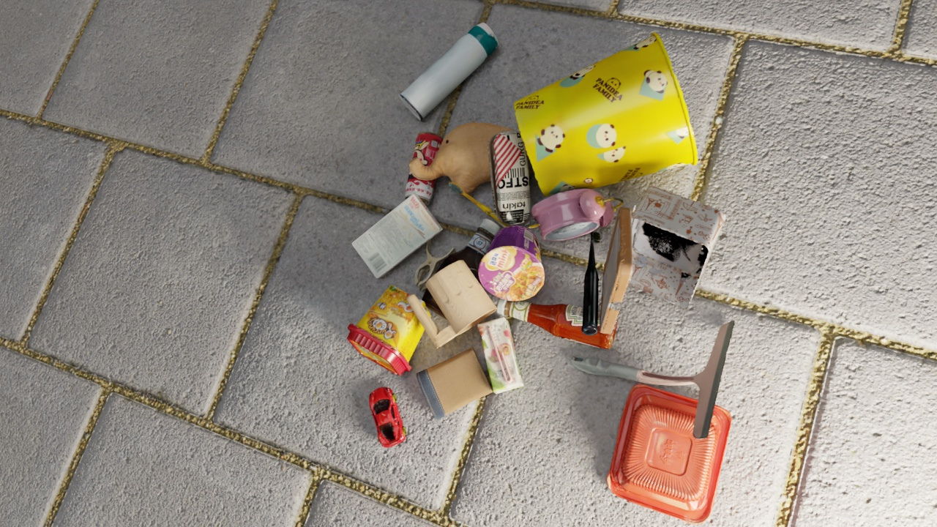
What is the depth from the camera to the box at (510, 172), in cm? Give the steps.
Edge pixels: (508, 130), (513, 224)
Actual span across the view ≈ 16.6 cm
Span in the image = √((513 − 508)² + (224 − 130)²) = 94 px
Focal length ≈ 670 px
Depth = focal length × actual span ÷ span in the image = 670 × 16.6 ÷ 94 = 118.3 cm
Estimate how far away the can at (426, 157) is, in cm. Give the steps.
Edge pixels: (433, 133), (418, 197)
Actual span across the view ≈ 12.7 cm
Span in the image = √((433 − 418)² + (197 − 133)²) = 66 px
Depth = focal length × actual span ÷ span in the image = 670 × 12.7 ÷ 66 = 128.9 cm
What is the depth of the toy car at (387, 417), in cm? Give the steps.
Edge pixels: (379, 387), (394, 445)
Actual span across the view ≈ 10.7 cm
Span in the image = √((394 − 379)² + (445 − 387)²) = 60 px
Depth = focal length × actual span ÷ span in the image = 670 × 10.7 ÷ 60 = 119.5 cm
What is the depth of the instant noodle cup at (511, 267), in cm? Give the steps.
Edge pixels: (513, 225), (513, 301)
Actual span across the view ≈ 13.2 cm
Span in the image = 301 − 225 = 76 px
Depth = focal length × actual span ÷ span in the image = 670 × 13.2 ÷ 76 = 116.4 cm
